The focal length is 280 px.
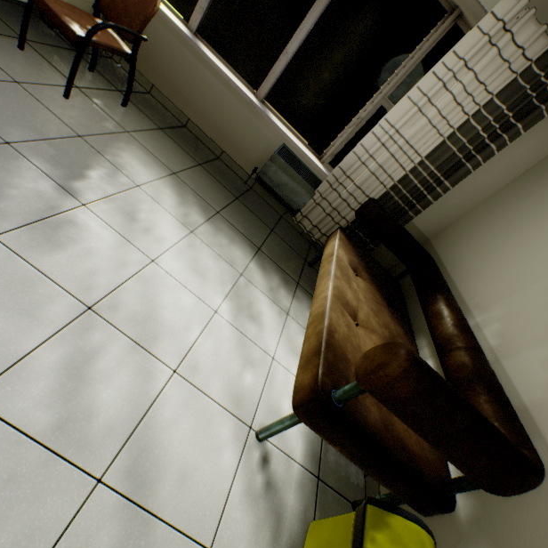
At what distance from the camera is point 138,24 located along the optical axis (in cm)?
224

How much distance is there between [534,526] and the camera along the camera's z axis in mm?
1110

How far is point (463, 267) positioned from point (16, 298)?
9.86 ft

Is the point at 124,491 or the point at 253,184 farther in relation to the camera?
the point at 253,184

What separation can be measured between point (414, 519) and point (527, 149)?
3.17 metres

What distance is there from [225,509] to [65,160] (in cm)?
212

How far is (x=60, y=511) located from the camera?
90 centimetres

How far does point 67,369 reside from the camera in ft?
3.72

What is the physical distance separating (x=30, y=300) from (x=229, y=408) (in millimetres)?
1036

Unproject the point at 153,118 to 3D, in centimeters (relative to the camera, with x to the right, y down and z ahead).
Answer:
(-122, -157, 289)

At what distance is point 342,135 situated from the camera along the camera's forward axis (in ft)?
10.2

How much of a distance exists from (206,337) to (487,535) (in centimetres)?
156

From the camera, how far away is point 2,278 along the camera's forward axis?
118 cm

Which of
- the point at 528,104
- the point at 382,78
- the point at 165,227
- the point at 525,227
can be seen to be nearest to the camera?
the point at 165,227

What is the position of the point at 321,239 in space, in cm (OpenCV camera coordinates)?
(57, -41, 342)

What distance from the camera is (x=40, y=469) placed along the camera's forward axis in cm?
92

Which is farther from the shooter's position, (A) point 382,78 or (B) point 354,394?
(A) point 382,78

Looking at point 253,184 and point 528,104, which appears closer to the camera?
point 528,104

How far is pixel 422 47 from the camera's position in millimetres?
2555

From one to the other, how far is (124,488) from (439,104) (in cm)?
335

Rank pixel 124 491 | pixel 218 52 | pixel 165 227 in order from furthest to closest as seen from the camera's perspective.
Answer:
1. pixel 218 52
2. pixel 165 227
3. pixel 124 491

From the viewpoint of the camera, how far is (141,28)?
2227 millimetres

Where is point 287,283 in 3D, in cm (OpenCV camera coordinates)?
(13, 9, 264)
